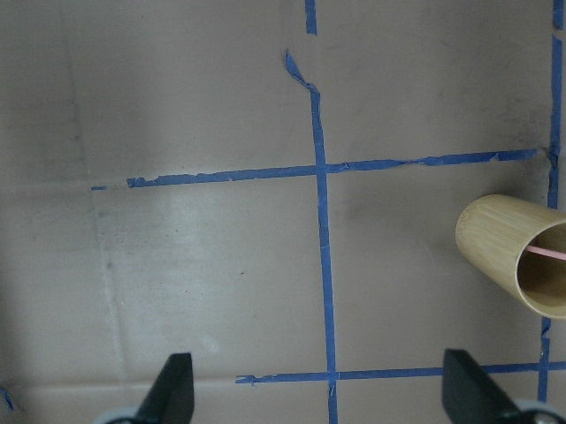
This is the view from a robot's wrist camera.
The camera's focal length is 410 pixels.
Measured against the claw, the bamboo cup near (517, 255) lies right.
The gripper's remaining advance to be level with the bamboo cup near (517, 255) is 14.9 centimetres.
